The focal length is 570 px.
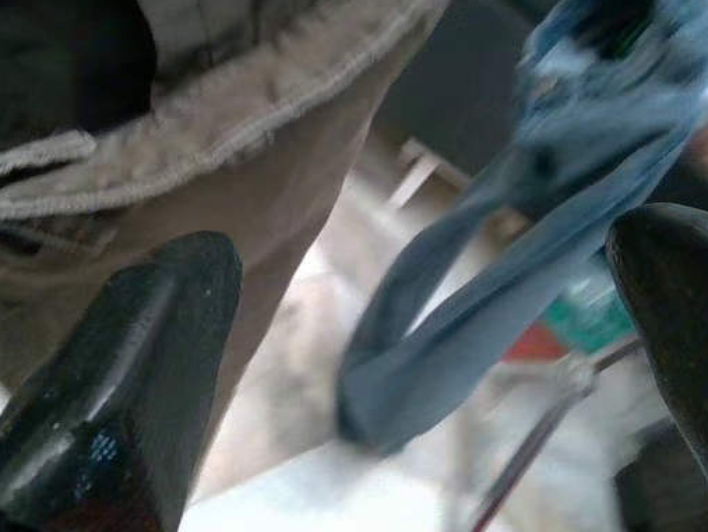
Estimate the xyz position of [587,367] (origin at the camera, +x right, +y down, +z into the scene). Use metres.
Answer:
(0.343, 0.150, 0.839)

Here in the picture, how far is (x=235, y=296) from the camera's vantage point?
0.327 feet

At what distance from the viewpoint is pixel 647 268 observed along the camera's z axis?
9.2 centimetres

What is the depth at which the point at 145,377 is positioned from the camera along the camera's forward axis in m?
0.061

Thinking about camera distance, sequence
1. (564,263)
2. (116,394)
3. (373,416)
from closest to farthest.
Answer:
(116,394), (564,263), (373,416)

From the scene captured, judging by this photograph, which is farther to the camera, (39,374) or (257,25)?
(257,25)

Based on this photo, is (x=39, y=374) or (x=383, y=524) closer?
(x=39, y=374)

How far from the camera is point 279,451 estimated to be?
0.880m

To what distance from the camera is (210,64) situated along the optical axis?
0.158 m

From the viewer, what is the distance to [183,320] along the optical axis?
0.233 ft

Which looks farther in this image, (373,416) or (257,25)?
(373,416)

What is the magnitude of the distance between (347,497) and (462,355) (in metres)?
0.409

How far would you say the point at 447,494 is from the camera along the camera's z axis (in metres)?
1.029

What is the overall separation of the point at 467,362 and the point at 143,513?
59.7 cm

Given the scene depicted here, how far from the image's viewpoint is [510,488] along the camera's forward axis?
85.8 centimetres

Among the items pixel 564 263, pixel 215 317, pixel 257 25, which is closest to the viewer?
pixel 215 317

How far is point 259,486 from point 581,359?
1.706 feet

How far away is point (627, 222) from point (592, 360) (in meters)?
0.834

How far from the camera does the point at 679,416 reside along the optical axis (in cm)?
8.6

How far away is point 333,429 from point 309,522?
0.516 feet

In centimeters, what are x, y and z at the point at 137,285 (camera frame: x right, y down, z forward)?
(-2.8, 0.2, 7.0)

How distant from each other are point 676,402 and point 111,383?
80 millimetres

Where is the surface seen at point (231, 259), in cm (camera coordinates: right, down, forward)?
(-2.1, -0.1, 9.5)
